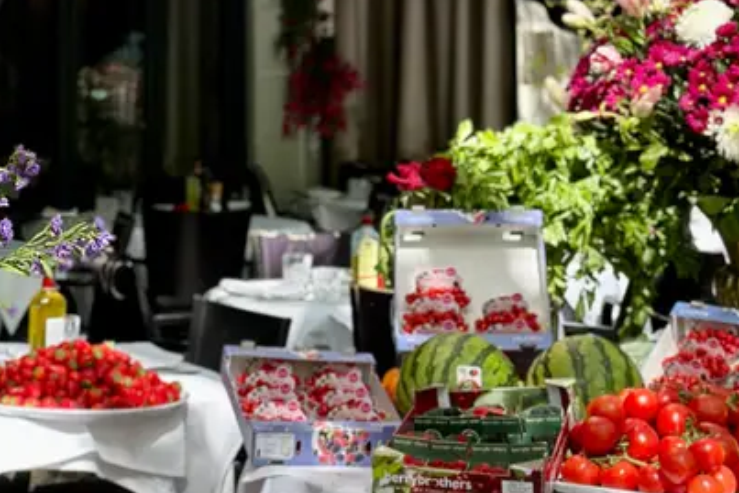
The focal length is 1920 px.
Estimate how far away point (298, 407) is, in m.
3.506
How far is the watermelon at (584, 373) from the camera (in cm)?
378.7
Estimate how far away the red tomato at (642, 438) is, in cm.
336.9
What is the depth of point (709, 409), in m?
3.455
